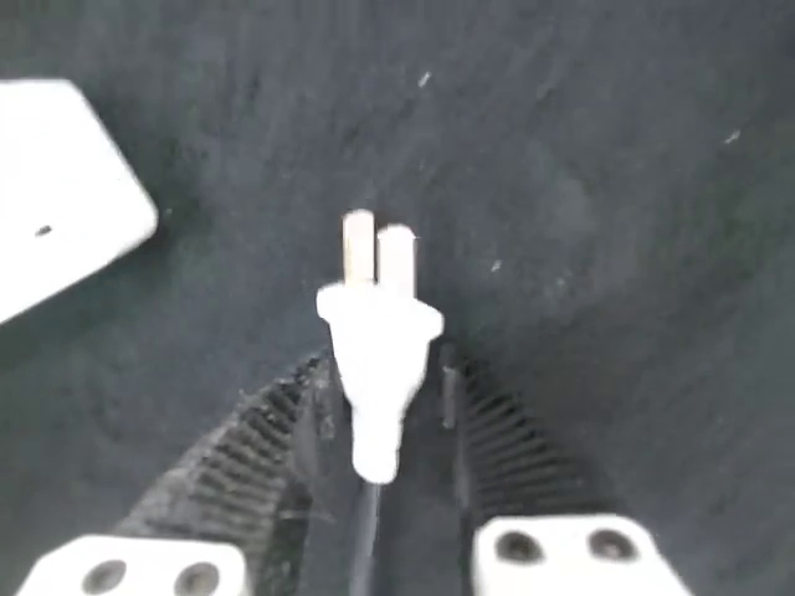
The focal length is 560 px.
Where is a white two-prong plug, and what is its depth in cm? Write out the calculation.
Pixel: (385, 329)
Opposite edges: (334, 355), (441, 331)
Size in the image = √((441 - 334)² + (355 - 331)²) = 110 px
Real size ≈ 2.2 cm
Distance = focal length · real size / size in the image = 560 · 2.2 / 110 = 11.2 cm
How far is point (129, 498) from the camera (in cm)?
13.2
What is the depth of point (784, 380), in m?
0.121
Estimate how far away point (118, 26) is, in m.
0.097
